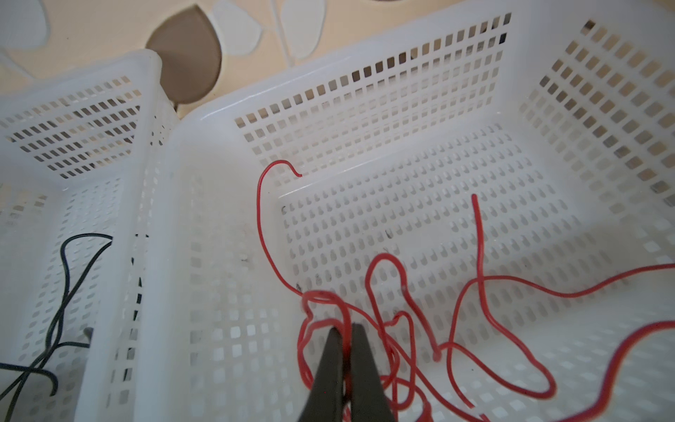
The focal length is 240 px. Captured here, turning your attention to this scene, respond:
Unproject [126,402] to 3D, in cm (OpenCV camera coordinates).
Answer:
(-11.3, 9.5, 12.1)

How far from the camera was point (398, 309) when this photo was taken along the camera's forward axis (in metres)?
0.198

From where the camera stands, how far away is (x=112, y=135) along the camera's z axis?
0.293m

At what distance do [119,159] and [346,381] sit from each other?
0.402 meters

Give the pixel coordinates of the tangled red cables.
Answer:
(479,234)

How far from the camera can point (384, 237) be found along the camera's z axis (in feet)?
0.739

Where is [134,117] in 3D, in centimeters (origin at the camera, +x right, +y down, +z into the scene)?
(-25.7, -9.8, 28.5)

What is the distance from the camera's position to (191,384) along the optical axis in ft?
0.383

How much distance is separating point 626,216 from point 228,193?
32.0cm

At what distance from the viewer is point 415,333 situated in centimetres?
18.9

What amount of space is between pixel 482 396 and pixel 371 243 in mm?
132

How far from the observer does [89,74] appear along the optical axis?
0.806 ft

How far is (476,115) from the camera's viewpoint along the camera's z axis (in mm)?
256

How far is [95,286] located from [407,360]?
325 mm

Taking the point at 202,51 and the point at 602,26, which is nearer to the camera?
the point at 602,26

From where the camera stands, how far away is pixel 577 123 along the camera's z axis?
0.201 m

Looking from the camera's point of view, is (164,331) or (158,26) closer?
(164,331)

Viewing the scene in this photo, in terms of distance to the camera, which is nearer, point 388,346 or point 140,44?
point 388,346
